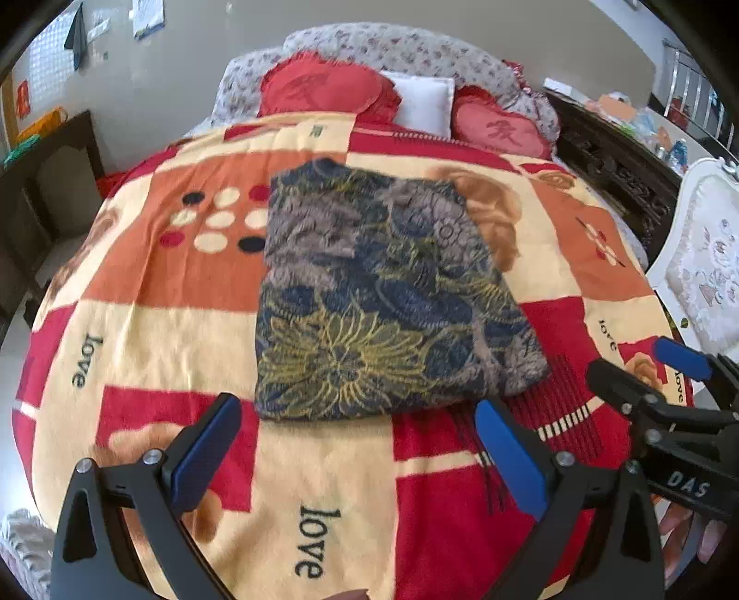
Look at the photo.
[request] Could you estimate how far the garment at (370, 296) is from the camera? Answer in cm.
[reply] approx. 20.1 centimetres
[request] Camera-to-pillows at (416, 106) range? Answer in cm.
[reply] approx. 65.0 centimetres
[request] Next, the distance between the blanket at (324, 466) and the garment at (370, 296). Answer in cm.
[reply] approx. 12.2 centimetres
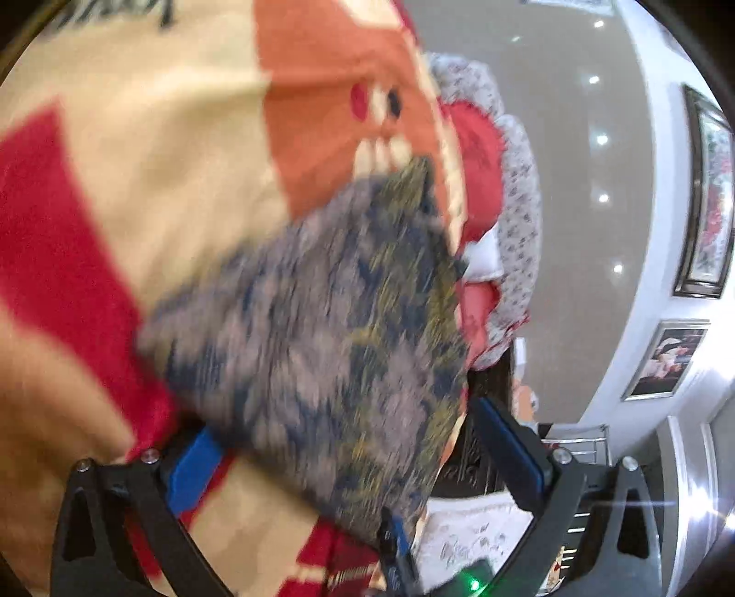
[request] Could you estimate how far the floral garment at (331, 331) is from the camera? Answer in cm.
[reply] approx. 14.0 centimetres
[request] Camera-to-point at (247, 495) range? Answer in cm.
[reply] approx. 10.3 centimetres
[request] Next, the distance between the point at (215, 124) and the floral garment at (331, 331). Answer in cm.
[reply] approx. 10.7 centimetres
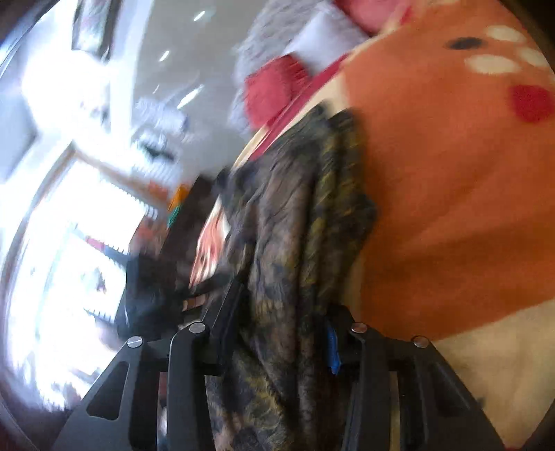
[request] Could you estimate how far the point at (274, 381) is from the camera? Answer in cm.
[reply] approx. 8.2 centimetres
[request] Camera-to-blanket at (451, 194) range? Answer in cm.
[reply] approx. 6.9 centimetres
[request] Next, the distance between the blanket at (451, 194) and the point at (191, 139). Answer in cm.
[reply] approx. 185.4 centimetres
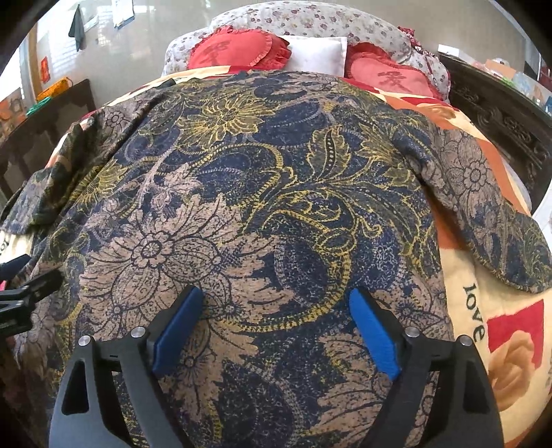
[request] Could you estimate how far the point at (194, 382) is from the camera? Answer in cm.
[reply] approx. 7.5 centimetres
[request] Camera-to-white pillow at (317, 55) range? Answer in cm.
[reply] approx. 52.3 centimetres
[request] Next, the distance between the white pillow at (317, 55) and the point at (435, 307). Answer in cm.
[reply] approx. 77.3 centimetres
